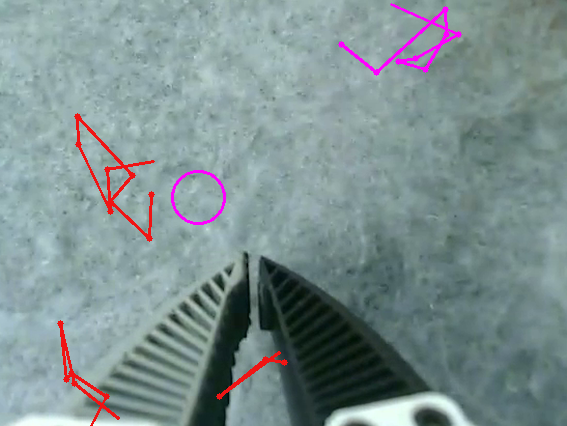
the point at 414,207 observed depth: 15.2 centimeters
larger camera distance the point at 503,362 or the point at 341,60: The point at 341,60
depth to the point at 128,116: 17.0 centimeters
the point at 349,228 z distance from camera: 15.3 centimeters
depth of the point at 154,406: 8.1 centimeters
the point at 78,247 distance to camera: 16.1 centimeters
